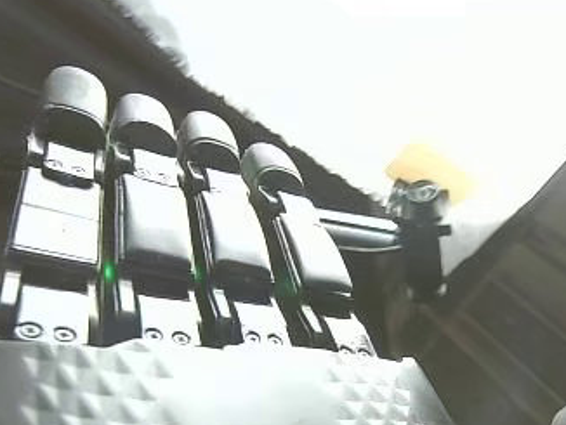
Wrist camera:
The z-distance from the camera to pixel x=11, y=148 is 63 centimeters.
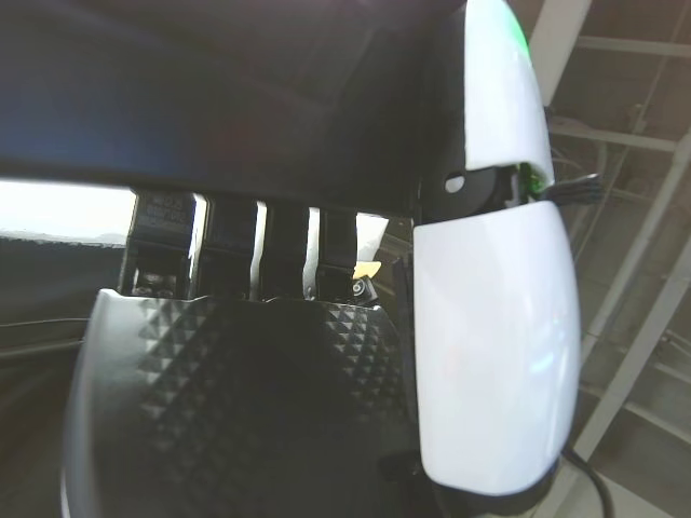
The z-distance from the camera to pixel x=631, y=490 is 234 centimeters.
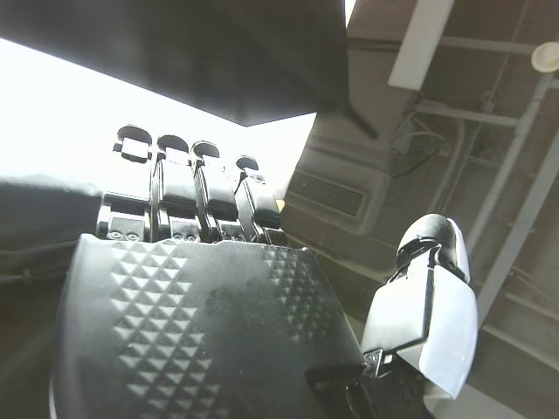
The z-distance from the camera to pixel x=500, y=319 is 222 centimeters.
